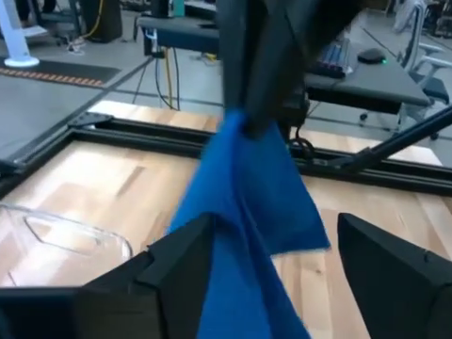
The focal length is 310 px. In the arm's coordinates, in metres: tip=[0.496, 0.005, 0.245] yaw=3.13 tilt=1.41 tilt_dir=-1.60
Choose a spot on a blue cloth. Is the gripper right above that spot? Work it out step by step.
Blue cloth: pixel (247, 186)
Going straight down, the gripper lands at: (273, 242)
Gap right in the picture ~ -0.012 m
Gap up in the picture ~ 0.010 m
Picture right, in the arm's axes = (cos(yaw), sin(yaw)) = (cos(3.13), sin(3.13)) = (-1.000, 0.012)
Picture up, in the arm's axes = (-sin(yaw), cos(yaw)) = (-0.012, -1.000)
Move = gap right * picture right + gap up * picture up = -0.012 * (-1.000, 0.012) + 0.010 * (-0.012, -1.000) = (0.012, -0.010) m
Goal = tip + move = (0.496, 0.005) + (0.012, -0.010) = (0.508, -0.005) m
Length of the move = sqrt(0.012**2 + (-0.010)**2) = 0.016 m
Lined up (within 0.02 m)? 0.016 < 0.02, so yes
